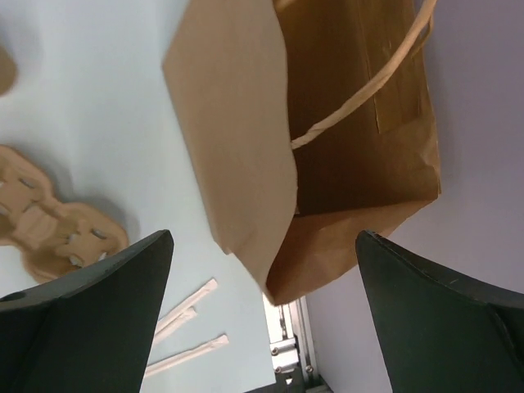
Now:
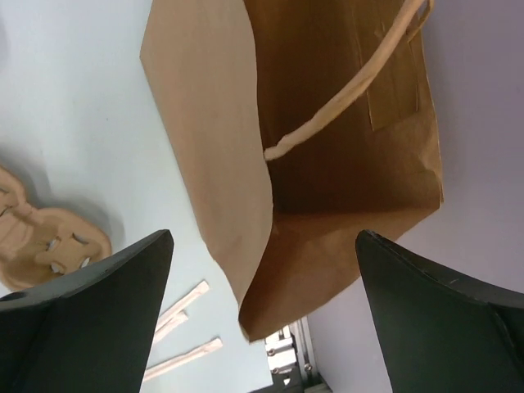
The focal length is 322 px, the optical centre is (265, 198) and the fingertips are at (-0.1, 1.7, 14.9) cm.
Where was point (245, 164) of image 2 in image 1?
[265, 155]
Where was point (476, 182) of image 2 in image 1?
[471, 177]
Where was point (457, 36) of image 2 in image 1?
[453, 52]
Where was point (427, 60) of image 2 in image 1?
[427, 72]
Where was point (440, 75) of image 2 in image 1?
[438, 85]
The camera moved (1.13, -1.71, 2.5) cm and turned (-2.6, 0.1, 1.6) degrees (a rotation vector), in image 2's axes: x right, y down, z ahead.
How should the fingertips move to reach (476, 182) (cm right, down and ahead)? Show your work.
In image 1: (471, 177)
Lens distortion: small
Corrected for the turn = (471, 177) rotated by (2.6, -0.1, -1.6) degrees = (470, 157)
Parallax in y = 157 − 182 = -25 px
Pixels from centre = 157 − 198 = -41 px
Depth = (focal length × move down − pixels from centre × move ahead) / parallax = (322 × (-1.71) − (-41) × 2.5) / (-25) = (-550.62 − (-102.5)) / (-25) = -448.12 / (-25) = 17.9 cm
Right of the camera ≈ 11.9 cm
Down from the camera ≈ -0.9 cm
Offset = (right, down, depth) − fingertips = (11.9, -0.9, 17.9) − (-0.1, 1.7, 14.9) = (12.0, -2.6, 3.0) cm
Between the fingers? no
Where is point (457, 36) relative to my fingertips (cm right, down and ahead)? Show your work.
In image 1: (453, 52)
Lens distortion: small
Corrected for the turn = (453, 52) rotated by (2.6, -0.1, -1.6) degrees = (452, 29)
Parallax in y = 29 − 36 = -7 px, too small to triangulate
Depth ≈ 17.7 cm
Right of the camera ≈ 10.7 cm
Down from the camera ≈ -9.1 cm
Offset = (right, down, depth) − fingertips = (10.7, -9.1, 17.7) − (-0.1, 1.7, 14.9) = (10.8, -10.8, 2.8) cm
Between the fingers? no
